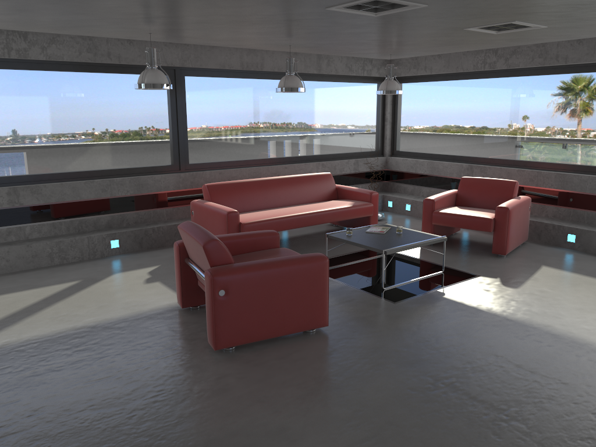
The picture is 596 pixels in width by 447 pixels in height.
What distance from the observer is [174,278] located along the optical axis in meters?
5.84

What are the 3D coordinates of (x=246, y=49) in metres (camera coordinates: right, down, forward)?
(-0.78, -2.64, 7.80)

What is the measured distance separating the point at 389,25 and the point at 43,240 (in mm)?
4750

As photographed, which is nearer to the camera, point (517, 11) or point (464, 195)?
point (517, 11)

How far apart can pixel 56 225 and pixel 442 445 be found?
5507mm

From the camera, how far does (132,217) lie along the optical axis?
7.19 meters

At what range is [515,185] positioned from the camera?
23.5 feet

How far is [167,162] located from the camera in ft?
24.6

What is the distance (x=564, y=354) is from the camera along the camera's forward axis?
399cm

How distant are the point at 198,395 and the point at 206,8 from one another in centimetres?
291

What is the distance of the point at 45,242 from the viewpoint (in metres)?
6.26

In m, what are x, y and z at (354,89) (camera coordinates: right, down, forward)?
(1.04, -2.45, 9.43)

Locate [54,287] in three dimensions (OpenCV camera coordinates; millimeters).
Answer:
(-2626, 687, 5564)

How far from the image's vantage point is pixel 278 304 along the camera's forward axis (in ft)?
13.6

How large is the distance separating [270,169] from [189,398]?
5444mm

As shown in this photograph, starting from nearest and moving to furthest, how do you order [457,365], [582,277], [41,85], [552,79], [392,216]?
[457,365] < [582,277] < [41,85] < [552,79] < [392,216]

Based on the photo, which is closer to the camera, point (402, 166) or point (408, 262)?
point (408, 262)

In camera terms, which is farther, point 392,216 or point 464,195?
point 392,216

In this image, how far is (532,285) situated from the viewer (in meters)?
5.56

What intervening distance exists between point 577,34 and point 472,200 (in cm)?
258

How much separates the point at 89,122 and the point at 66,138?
36cm

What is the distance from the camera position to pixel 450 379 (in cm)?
363

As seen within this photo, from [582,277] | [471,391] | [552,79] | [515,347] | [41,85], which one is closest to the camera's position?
[471,391]
